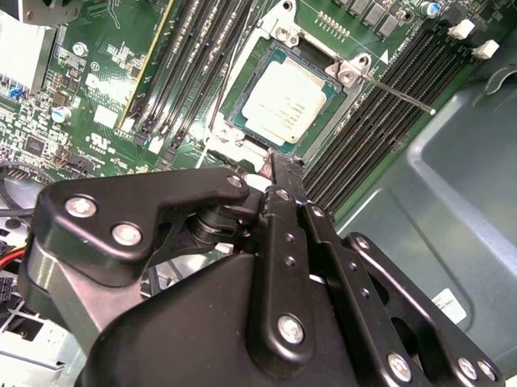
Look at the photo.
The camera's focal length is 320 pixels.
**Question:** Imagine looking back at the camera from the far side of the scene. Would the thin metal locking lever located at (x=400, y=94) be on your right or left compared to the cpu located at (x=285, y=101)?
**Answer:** Left.

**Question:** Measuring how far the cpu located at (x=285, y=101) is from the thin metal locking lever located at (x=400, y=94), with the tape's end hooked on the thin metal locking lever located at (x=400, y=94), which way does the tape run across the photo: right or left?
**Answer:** Left.

